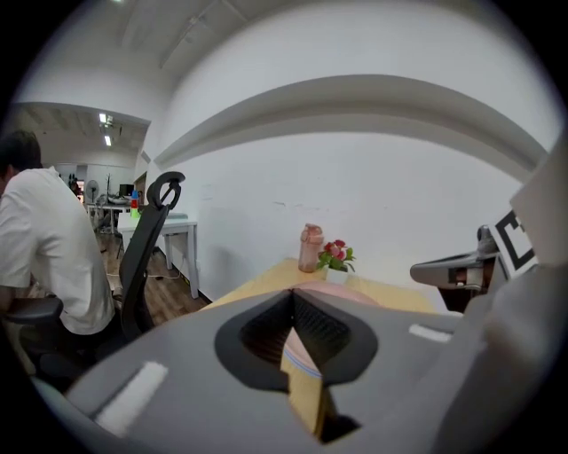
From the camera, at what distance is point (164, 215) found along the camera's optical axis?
344mm

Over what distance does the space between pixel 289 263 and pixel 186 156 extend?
1.475 m

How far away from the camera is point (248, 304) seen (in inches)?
3.18

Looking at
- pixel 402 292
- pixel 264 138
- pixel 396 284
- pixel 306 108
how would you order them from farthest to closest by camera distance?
pixel 264 138 → pixel 306 108 → pixel 396 284 → pixel 402 292

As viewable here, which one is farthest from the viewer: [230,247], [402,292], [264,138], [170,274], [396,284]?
[170,274]

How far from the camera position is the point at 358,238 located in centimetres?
47.9

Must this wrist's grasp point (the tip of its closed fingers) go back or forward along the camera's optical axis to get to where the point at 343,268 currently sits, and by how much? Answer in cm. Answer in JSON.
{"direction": "forward", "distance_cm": 29.0}

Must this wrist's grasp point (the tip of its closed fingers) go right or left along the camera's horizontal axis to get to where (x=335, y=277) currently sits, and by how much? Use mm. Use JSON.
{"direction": "right", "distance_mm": 149}

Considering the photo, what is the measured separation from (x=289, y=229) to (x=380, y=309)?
0.552 metres

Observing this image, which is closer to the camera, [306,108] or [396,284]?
[396,284]

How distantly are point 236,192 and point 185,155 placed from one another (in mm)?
1003

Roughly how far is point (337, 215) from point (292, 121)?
1.681 ft

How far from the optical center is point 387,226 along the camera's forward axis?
426mm

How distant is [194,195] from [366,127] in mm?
1281

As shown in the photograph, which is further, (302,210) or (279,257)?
(279,257)

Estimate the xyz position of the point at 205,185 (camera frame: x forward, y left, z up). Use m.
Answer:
(0.922, 0.631, 0.309)

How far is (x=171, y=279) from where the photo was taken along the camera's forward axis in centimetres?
120.6

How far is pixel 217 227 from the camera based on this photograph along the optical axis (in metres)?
0.866

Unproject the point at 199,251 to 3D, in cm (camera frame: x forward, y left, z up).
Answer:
(102.2, 75.6, -22.9)

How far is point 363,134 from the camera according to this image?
43.2 cm

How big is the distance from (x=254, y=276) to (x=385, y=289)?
651mm

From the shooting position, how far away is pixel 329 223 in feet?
1.730

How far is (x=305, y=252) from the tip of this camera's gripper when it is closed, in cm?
37.2

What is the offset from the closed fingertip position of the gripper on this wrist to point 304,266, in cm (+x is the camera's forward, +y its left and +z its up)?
(37.4, -6.2, -10.2)

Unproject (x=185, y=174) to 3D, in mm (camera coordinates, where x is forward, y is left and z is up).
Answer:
(1113, 1031, 521)

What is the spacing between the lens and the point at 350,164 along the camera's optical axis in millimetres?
473

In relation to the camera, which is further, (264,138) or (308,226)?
(264,138)
